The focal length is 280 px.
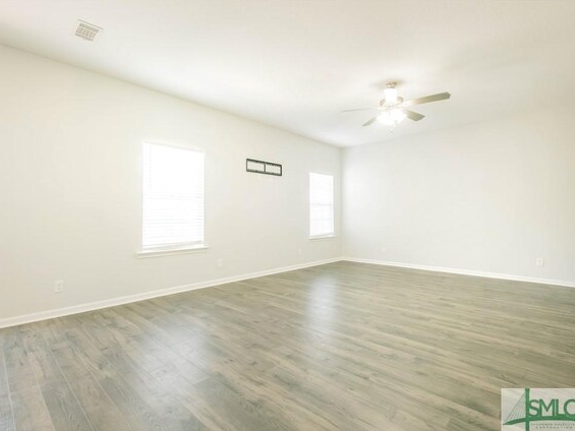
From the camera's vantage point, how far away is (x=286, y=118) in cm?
525

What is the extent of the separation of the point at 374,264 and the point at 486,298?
114 inches

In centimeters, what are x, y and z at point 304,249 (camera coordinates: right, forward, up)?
(39, 652, -78)

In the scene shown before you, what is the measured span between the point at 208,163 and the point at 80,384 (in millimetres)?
3417

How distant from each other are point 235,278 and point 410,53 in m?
4.14

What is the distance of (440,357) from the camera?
7.67ft

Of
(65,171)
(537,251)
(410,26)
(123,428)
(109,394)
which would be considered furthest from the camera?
(537,251)

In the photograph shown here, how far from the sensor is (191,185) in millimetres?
4454

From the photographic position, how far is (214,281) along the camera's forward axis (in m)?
4.72

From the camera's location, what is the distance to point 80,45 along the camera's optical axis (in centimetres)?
291

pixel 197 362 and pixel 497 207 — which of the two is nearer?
pixel 197 362

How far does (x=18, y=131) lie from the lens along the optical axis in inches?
117

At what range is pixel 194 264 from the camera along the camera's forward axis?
4.48 m

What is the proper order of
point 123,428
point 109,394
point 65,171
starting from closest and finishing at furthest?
point 123,428 < point 109,394 < point 65,171

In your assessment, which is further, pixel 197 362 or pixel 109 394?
pixel 197 362

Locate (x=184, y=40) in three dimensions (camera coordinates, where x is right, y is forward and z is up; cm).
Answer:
(-105, 285, 178)

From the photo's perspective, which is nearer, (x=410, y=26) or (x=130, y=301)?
(x=410, y=26)

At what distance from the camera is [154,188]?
4033 millimetres

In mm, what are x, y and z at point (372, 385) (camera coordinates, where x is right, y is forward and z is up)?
(573, 1930, -1146)

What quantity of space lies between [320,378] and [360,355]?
20.4 inches

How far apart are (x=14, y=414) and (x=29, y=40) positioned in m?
3.36

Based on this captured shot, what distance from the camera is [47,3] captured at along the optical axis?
2.34 meters

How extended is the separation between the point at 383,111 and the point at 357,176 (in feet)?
10.7
